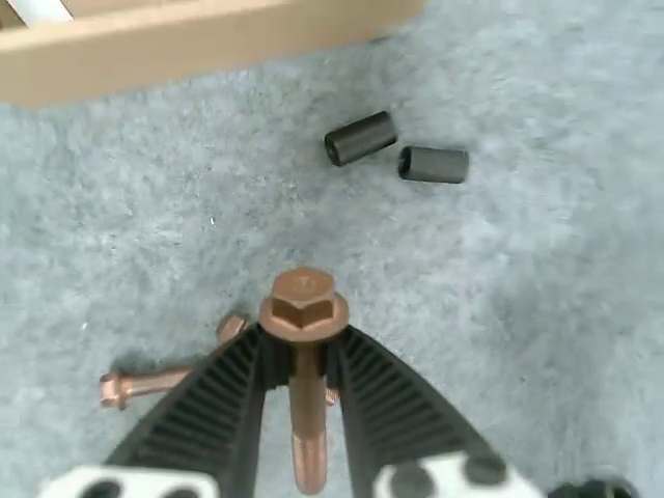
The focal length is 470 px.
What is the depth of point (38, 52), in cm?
16.5
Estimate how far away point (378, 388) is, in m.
0.099
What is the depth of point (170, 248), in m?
0.234
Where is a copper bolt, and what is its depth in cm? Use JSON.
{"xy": [303, 312], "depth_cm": 10.9}
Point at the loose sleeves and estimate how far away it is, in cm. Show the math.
Pixel: (360, 138)
Edge pixels: (326, 152), (394, 124)
Size in pixels = √((394 - 326)² + (152 - 124)²) = 74 px
True size ≈ 3.8 cm
Distance from the camera = focal length × true size / size in pixels = 470 × 3.8 / 74 = 24.1 cm
